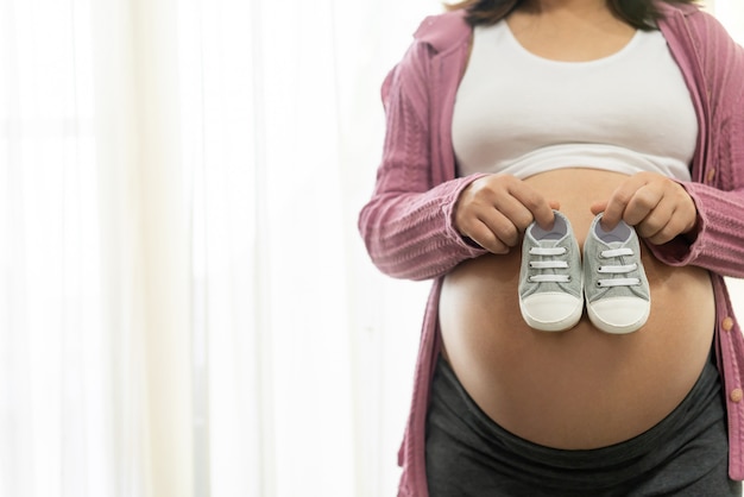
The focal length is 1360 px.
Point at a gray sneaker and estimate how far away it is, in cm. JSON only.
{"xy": [550, 277], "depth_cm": 126.9}
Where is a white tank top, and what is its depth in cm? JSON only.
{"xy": [573, 109], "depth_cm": 143.5}
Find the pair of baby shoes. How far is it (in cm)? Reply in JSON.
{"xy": [582, 278], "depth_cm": 129.8}
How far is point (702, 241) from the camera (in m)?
1.326
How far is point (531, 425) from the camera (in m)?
1.351
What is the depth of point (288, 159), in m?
1.974
